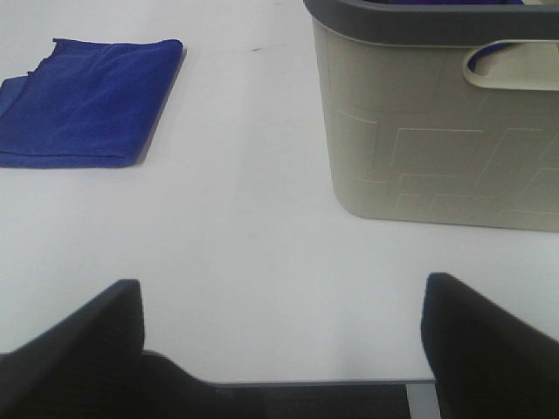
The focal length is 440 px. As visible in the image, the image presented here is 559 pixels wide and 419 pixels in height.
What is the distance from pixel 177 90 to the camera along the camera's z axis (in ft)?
1.553

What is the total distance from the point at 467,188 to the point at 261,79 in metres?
0.252

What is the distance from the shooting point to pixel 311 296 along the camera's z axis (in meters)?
0.340

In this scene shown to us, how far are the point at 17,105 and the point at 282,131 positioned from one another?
0.296m

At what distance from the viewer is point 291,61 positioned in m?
0.478

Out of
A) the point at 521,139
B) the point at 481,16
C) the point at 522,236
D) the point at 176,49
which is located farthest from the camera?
the point at 176,49

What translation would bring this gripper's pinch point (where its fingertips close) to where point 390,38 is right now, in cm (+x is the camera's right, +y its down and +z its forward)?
(5.0, -10.1, 7.6)

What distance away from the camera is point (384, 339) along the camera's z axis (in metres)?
0.318

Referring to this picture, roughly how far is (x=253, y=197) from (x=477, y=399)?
0.309 meters

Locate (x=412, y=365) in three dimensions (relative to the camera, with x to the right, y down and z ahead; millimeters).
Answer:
(93, 119, 307)

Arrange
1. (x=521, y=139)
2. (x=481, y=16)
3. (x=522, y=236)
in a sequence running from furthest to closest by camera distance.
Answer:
(x=522, y=236) → (x=521, y=139) → (x=481, y=16)

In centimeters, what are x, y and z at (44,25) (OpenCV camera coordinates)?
(-29.6, -21.3, 55.7)

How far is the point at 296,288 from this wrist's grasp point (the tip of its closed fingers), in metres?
0.228

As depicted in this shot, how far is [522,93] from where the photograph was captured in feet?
0.720

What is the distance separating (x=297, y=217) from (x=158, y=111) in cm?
19.7

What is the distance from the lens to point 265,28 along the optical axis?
20.10 inches

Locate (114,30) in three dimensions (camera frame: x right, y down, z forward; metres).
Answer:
(-0.201, -0.199, 0.537)

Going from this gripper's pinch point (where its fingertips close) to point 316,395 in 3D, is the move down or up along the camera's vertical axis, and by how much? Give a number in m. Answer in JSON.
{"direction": "down", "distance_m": 0.108}

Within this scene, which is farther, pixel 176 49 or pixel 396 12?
pixel 176 49

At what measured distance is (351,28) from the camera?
7.82 inches

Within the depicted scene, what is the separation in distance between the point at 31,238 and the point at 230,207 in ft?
0.585

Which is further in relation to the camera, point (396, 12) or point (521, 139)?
point (521, 139)

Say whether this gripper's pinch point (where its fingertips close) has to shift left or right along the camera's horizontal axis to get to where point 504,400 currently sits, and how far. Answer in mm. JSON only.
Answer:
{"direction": "right", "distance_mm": 42}

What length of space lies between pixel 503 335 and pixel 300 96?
0.388m

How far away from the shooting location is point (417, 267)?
343mm

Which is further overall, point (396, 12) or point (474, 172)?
point (474, 172)

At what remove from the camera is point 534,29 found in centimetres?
18.4
